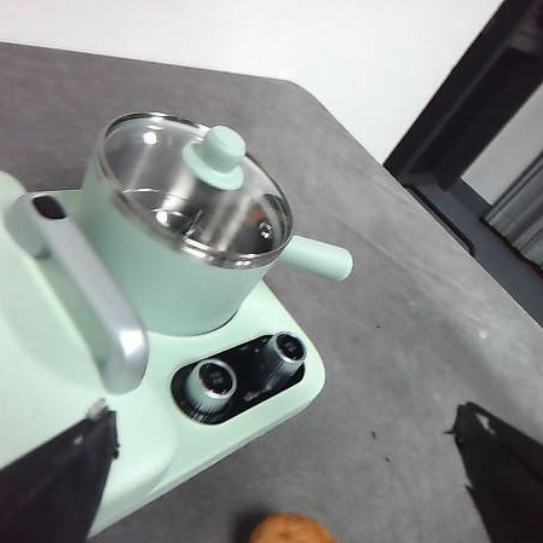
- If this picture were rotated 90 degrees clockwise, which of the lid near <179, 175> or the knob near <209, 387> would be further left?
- The knob.
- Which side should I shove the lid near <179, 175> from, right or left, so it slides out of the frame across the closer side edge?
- Right.
